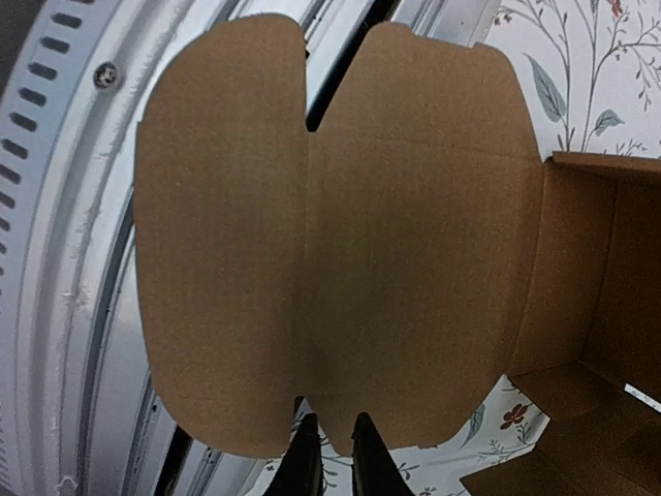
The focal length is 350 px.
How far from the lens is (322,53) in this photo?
113mm

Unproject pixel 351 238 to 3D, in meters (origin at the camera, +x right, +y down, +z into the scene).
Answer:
(0.007, -0.003, 0.124)

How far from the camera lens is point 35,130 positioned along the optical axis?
100mm

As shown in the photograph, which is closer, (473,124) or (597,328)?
(473,124)

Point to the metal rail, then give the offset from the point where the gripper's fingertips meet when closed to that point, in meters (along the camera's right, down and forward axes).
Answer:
(62, 257), offset (-0.110, -0.048, 0.020)

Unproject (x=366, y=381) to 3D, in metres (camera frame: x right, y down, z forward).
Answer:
(0.014, 0.056, 0.139)

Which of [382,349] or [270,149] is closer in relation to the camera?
[270,149]

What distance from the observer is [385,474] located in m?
0.06

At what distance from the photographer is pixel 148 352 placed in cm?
11.9

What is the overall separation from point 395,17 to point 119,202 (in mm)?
124

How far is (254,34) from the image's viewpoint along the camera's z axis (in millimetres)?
103

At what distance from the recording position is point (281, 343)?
0.13 metres

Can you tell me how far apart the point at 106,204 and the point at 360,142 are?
0.10 metres

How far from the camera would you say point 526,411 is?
16.7 cm

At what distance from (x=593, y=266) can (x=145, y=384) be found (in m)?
0.22

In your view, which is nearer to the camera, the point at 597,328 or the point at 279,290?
the point at 279,290

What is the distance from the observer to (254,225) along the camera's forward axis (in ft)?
0.39

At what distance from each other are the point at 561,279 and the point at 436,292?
0.231 feet
